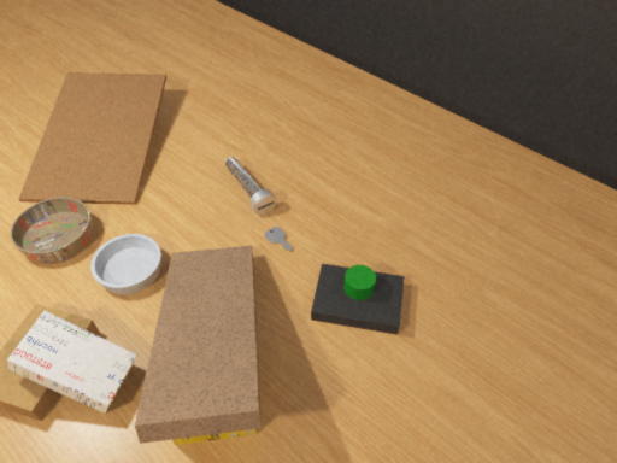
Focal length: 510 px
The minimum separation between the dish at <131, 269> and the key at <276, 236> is 11.3 centimeters.
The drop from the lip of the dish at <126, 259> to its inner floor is 1.5 centimeters.
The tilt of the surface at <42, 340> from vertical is 65 degrees.
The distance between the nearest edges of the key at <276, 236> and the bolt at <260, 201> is 2.4 centimeters.
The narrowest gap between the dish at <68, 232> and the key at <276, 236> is 19.0 centimeters.
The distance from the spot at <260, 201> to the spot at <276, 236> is 4.4 centimeters.
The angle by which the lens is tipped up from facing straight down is 41 degrees.
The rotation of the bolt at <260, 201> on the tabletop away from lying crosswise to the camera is 57 degrees.
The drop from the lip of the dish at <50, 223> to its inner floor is 1.9 centimeters.
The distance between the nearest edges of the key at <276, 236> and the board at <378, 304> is 4.3 centimeters.
